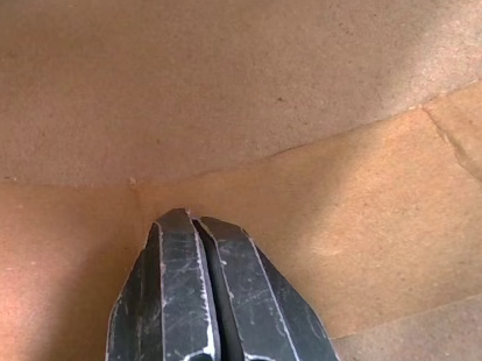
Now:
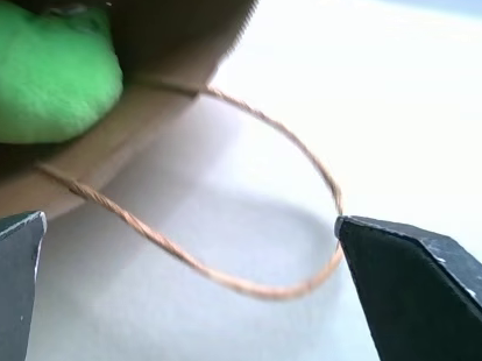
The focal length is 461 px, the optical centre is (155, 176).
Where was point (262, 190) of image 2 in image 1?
out of view
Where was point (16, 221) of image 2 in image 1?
on the gripper
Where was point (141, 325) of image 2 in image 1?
out of view
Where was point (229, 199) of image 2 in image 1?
out of view
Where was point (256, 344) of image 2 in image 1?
out of view
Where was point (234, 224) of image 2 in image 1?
out of view
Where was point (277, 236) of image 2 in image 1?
out of view
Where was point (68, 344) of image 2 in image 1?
out of view
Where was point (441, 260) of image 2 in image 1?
on the gripper
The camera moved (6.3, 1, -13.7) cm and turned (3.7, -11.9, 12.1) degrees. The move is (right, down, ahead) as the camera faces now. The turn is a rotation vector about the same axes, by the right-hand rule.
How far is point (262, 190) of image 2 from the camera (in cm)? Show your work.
In image 1: out of view, so can't triangulate
Depth ≈ 19.3 cm
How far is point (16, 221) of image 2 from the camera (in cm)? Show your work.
In image 1: it moves with the camera, so can't triangulate
Depth ≈ 8.8 cm
